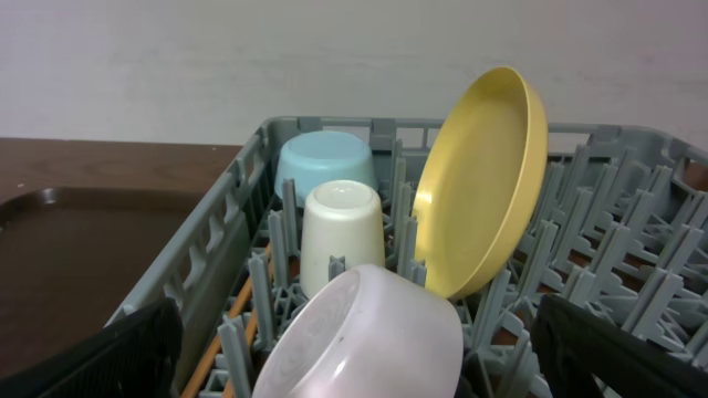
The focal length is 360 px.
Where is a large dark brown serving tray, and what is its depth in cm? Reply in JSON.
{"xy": [84, 236], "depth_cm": 40.2}
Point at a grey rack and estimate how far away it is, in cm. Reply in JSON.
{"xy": [613, 248], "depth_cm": 28.5}
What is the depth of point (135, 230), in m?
0.411
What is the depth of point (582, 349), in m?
0.076
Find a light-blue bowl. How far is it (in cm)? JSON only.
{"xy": [325, 156], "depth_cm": 36.6}
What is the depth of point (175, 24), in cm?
54.2
